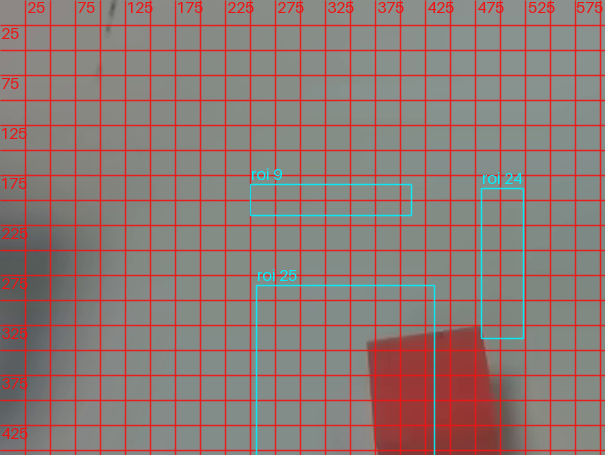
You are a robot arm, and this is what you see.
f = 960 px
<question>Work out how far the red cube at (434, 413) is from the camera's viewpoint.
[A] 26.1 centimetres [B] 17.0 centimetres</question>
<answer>[A]</answer>
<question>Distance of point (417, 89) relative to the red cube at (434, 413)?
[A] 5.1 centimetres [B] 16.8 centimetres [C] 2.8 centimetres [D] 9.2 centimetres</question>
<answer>[B]</answer>
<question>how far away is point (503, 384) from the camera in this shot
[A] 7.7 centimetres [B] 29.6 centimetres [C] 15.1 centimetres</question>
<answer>[B]</answer>
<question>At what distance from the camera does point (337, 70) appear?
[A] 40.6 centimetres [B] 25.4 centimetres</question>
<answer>[A]</answer>
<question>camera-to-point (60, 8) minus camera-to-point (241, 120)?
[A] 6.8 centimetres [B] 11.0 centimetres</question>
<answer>[A]</answer>
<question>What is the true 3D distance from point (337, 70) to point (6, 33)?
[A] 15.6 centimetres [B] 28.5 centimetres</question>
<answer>[A]</answer>
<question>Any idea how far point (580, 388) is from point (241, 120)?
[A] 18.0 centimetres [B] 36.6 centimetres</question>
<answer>[A]</answer>
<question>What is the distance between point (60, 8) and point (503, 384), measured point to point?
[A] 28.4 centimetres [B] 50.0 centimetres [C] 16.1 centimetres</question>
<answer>[A]</answer>
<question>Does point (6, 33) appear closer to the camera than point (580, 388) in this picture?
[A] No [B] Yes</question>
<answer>[A]</answer>
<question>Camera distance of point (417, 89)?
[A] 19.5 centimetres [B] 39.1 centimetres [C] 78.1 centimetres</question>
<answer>[B]</answer>
